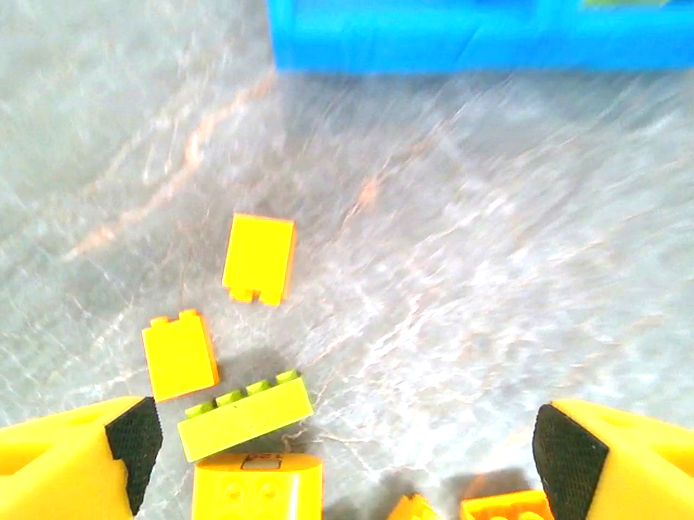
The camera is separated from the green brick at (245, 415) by 8.2 inches.
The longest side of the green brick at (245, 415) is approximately 2.5 inches.
